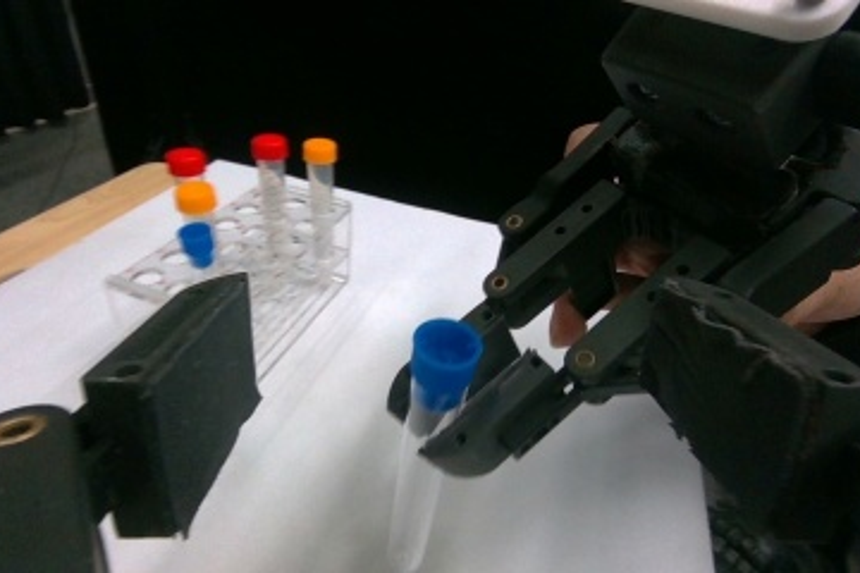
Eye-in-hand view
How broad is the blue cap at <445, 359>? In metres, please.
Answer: Looks like 0.017 metres.
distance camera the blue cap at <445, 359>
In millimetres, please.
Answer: It's roughly 139 millimetres from the lens.
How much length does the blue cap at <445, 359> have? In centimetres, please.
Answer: About 2.4 centimetres, I think.
